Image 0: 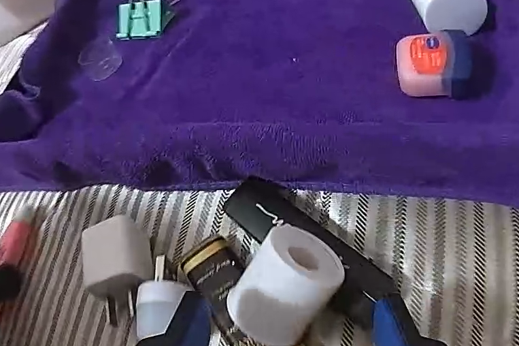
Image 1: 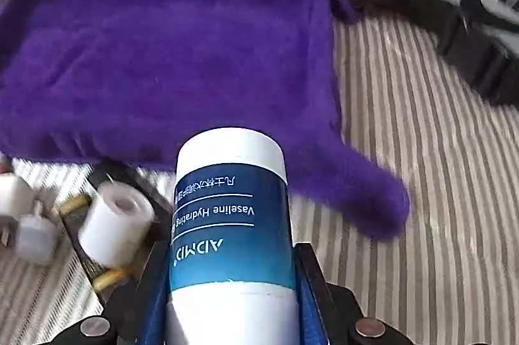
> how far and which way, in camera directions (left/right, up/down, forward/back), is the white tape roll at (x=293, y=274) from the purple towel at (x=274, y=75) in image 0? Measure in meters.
Right 0.010 m / down 0.087 m / back 0.093 m
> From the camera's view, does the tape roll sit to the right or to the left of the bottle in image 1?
Left
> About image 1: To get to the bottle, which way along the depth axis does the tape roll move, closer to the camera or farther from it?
Closer
